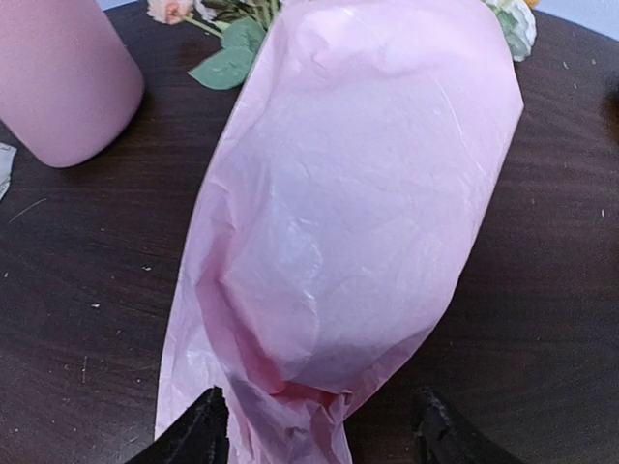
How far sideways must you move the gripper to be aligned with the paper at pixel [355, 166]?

Right: 1.1 centimetres

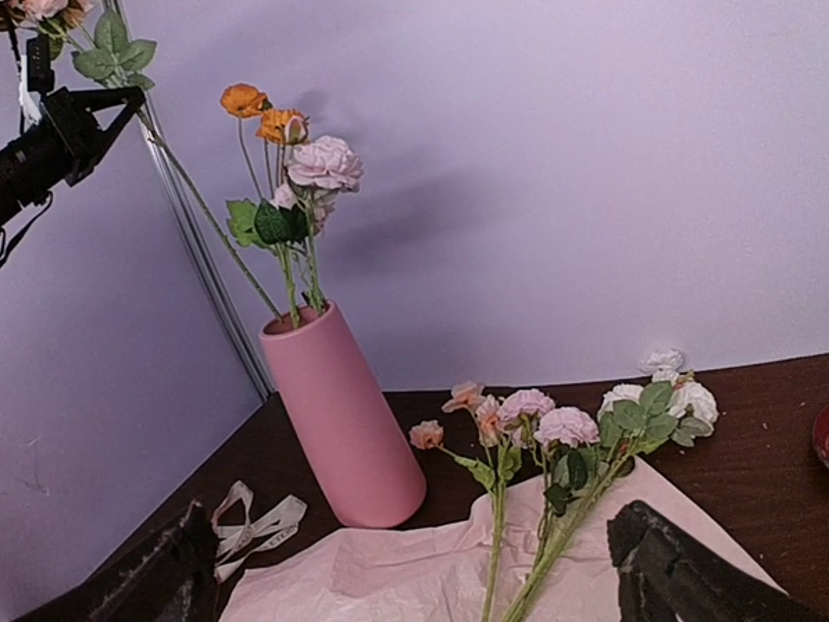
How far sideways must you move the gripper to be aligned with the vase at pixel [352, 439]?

Left: 5.9 centimetres

